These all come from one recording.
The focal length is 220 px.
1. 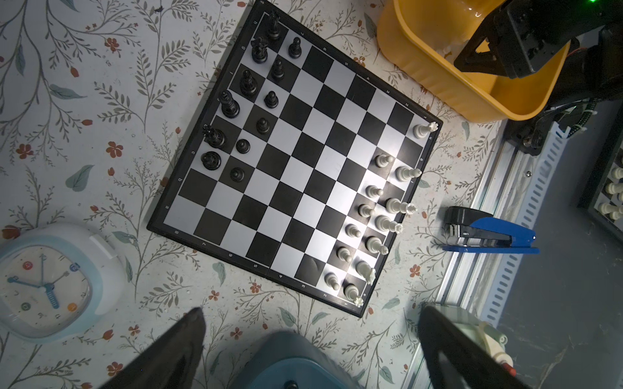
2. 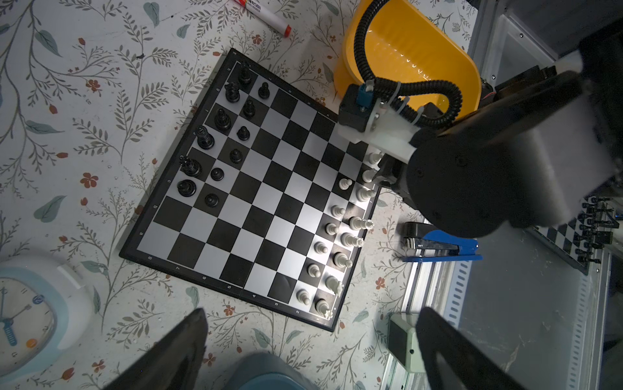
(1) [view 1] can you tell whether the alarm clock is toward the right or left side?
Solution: left
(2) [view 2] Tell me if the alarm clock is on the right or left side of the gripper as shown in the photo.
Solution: left
